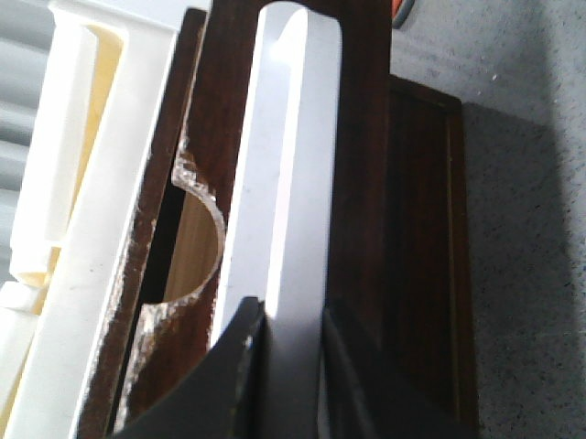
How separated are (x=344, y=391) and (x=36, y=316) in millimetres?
186

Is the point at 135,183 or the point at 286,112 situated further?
the point at 135,183

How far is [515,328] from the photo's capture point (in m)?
0.256

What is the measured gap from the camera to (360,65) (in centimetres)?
16.7

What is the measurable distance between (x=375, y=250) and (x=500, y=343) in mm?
160

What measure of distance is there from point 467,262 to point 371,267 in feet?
0.560

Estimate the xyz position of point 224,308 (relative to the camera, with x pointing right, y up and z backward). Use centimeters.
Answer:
(-1.8, -2.9, -12.1)

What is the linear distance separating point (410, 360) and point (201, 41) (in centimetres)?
20.3

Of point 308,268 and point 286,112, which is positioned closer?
point 308,268

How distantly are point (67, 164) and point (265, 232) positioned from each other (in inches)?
6.01

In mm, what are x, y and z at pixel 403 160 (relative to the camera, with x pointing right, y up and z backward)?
(74, 27, -304)

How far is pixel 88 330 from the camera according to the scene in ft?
0.700

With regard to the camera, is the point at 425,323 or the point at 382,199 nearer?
the point at 382,199

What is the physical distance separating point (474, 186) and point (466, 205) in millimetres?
14

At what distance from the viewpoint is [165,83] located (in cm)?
26.4

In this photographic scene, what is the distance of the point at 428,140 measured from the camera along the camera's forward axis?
31.7cm

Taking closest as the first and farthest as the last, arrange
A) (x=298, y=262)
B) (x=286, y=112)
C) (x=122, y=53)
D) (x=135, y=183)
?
(x=298, y=262)
(x=286, y=112)
(x=135, y=183)
(x=122, y=53)

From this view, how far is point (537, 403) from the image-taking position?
0.233 meters

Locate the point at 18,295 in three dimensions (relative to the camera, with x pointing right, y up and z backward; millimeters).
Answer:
(-128, -44, -213)

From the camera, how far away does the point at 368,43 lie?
6.72 inches

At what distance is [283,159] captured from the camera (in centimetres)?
13.6

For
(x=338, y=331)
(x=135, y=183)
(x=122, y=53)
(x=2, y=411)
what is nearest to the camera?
(x=338, y=331)

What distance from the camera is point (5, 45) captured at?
2.626 feet
